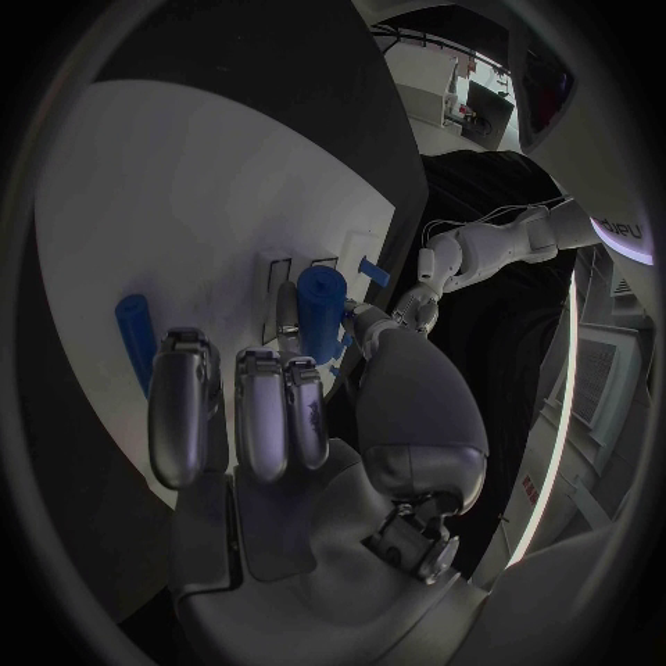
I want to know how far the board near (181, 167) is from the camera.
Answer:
51 millimetres
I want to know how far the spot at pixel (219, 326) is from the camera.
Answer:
108 millimetres
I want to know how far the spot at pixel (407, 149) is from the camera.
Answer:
228 millimetres
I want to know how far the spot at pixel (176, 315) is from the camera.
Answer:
78 millimetres
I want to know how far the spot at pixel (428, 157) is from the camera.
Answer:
1008 millimetres
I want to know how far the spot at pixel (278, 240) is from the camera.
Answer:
119 millimetres
